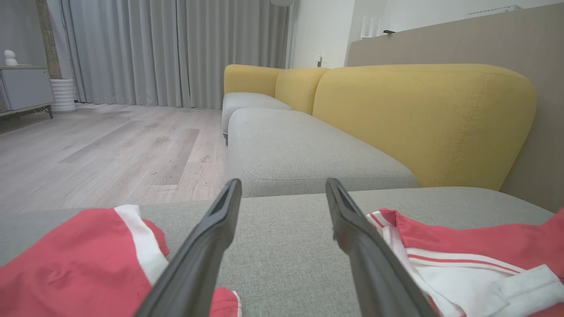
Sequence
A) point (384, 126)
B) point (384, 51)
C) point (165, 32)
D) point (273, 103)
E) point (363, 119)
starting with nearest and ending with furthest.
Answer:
point (384, 126), point (363, 119), point (384, 51), point (273, 103), point (165, 32)

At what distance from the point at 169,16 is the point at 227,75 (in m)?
1.268

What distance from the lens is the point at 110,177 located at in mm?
1102

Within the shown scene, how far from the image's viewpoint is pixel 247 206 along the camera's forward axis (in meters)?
0.346

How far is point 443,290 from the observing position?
19.5 centimetres

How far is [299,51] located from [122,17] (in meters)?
2.297

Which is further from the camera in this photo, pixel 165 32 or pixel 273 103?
pixel 165 32

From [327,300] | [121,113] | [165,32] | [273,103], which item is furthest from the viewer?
[165,32]

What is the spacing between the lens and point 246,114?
1199 mm

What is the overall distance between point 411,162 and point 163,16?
11.344 feet

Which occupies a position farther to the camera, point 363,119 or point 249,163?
point 363,119

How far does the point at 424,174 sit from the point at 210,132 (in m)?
1.812

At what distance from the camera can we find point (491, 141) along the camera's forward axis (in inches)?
23.64

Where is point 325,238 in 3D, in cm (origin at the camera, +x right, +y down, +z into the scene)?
(5.5, 8.9, 27.4)

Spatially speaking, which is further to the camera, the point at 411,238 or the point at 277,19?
the point at 277,19

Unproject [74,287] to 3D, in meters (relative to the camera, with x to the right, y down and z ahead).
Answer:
(-0.153, 0.088, 0.149)

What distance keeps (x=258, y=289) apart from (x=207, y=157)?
4.542 feet

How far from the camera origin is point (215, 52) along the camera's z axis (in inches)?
120.55

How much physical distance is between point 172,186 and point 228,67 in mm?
1935

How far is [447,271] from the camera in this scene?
214 mm

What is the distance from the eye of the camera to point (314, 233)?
0.284 meters

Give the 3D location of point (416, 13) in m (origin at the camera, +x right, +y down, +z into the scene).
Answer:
(0.846, -0.985, 1.316)

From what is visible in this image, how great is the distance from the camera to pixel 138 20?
2.688 metres
